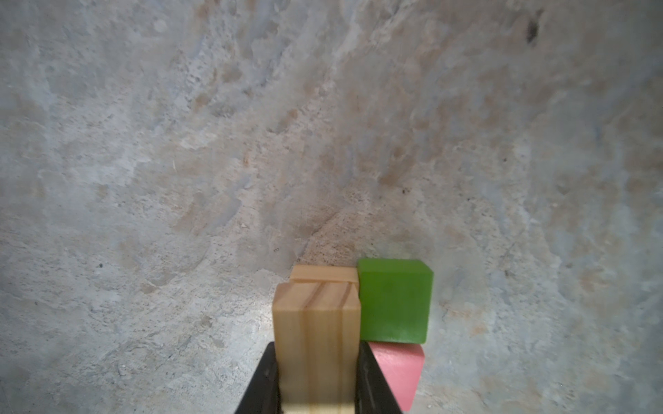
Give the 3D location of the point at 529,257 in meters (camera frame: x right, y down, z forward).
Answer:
(0.094, 0.014, 0.104)

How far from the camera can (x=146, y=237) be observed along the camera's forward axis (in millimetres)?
117

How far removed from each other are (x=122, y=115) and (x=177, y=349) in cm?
11.5

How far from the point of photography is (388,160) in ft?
0.331

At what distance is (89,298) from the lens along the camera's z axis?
127 mm

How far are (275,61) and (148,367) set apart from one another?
0.166 metres

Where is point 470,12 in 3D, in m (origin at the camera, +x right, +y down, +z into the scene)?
(0.057, -0.075, 0.088)

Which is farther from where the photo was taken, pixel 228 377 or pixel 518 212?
pixel 228 377

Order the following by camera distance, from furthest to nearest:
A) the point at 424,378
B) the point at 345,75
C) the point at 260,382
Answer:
the point at 424,378
the point at 345,75
the point at 260,382

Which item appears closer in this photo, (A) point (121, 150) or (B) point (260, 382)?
(B) point (260, 382)

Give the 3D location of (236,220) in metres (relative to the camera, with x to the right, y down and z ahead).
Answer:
(-0.040, -0.001, 0.112)

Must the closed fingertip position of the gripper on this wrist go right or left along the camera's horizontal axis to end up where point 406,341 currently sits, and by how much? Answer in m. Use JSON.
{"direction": "right", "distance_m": 0.039}

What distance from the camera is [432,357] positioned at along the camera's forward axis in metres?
0.117

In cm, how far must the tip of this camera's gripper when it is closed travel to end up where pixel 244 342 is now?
5.0

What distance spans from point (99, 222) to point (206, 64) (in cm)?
9.1

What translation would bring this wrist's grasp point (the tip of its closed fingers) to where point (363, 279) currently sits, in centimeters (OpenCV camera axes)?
(1.9, -2.8, 0.2)

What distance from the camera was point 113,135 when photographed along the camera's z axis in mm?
109

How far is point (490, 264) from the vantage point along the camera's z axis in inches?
4.16

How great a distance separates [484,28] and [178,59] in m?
0.124

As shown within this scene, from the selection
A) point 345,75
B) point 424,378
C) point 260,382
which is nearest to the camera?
point 260,382

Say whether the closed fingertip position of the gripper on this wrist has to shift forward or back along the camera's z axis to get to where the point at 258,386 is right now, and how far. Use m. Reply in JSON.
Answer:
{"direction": "back", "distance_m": 0.024}

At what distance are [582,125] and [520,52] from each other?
37 millimetres

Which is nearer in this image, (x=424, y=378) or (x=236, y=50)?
(x=236, y=50)

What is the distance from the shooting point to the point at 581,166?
0.095 meters

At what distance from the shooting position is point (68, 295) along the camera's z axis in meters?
0.128

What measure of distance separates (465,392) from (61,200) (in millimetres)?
225

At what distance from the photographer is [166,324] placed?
0.415 ft
